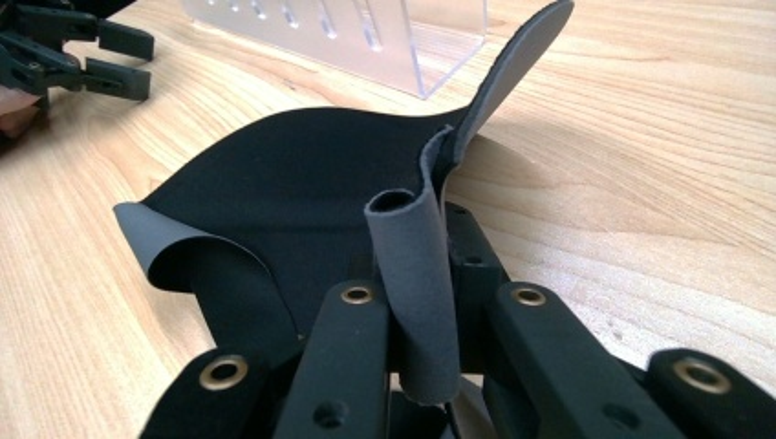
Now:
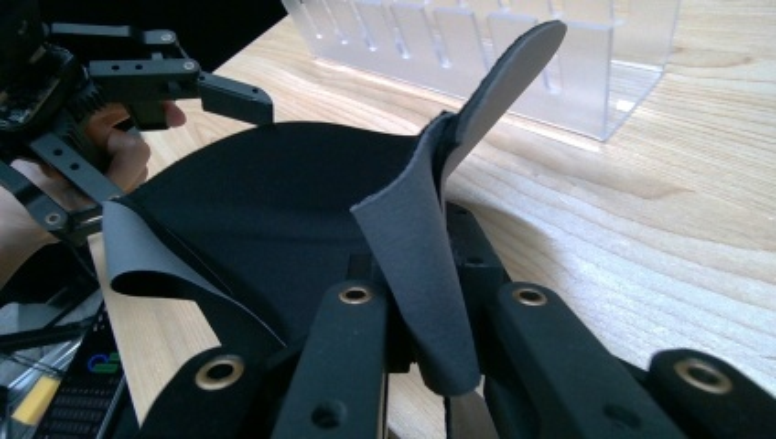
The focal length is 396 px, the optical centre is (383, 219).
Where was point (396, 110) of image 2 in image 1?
[255, 71]
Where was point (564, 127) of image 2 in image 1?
[393, 86]
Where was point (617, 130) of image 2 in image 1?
[438, 90]
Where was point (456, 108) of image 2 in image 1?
[308, 70]
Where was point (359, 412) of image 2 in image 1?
on the gripper
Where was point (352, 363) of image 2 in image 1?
on the gripper
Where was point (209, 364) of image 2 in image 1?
on the gripper
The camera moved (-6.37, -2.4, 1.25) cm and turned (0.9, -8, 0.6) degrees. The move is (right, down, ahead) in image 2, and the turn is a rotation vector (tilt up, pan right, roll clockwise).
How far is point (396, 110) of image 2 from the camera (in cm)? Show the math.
Match in image 1: (255, 71)
Lens distortion: small
Corrected for the turn = (255, 71) rotated by (-0.9, 8, -0.6) degrees = (313, 84)
Parallax in x = 313 - 396 = -83 px
Pixels from centre = 313 - 383 = -70 px
Depth = (focal length * move right - pixels from centre * move ahead) / parallax = (396 * (-6.37) - (-70) * 1.25) / (-83) = (-2522.52 - (-87.5)) / (-83) = -2435.02 / (-83) = 29.3 cm
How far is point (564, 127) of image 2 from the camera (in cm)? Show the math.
Match in image 1: (393, 86)
Lens distortion: small
Corrected for the turn = (393, 86) rotated by (-0.9, 8, -0.6) degrees = (447, 91)
Parallax in x = 447 - 564 = -117 px
Pixels from centre = 447 - 383 = 64 px
Depth = (focal length * move right - pixels from centre * move ahead) / parallax = (396 * (-6.37) - 64 * 1.25) / (-117) = (-2522.52 - 80) / (-117) = -2602.52 / (-117) = 22.2 cm
